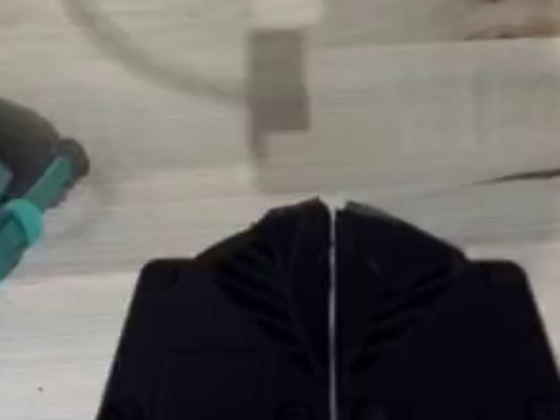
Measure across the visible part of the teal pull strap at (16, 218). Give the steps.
True size ≈ 1.6 cm
Endpoints: (2, 207), (39, 236)
Size in pixels = sqrt((39 - 2)^2 + (236 - 207)^2) = 47 px
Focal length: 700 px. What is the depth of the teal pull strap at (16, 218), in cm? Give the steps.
Depth = focal length * true size / size in pixels = 700 * 1.6 / 47 = 23.8 cm
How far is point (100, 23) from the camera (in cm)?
24.2
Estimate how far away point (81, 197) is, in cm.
27.3
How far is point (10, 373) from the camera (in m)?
0.311
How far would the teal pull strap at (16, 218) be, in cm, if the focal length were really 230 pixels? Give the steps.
Depth = focal length * true size / size in pixels = 230 * 1.6 / 47 = 7.8 cm
